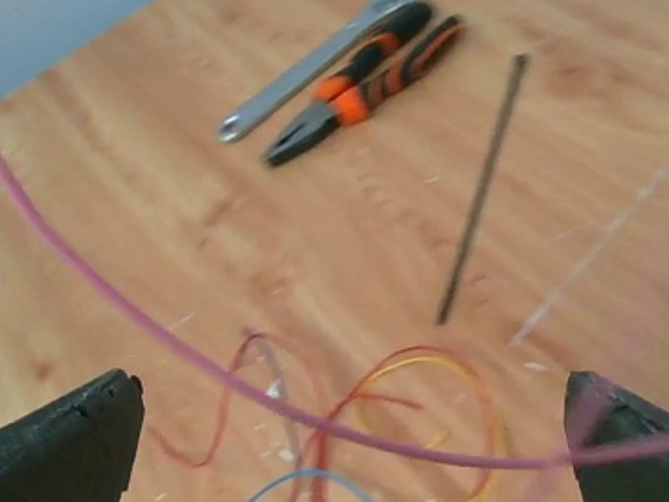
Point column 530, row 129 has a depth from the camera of 517 millimetres.
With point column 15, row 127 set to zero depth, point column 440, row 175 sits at -179 millimetres.
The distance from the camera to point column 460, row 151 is 522 millimetres.
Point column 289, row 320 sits 469 millimetres from the camera.
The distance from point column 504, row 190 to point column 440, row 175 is 48 millimetres.
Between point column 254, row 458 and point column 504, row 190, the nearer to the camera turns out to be point column 254, row 458.
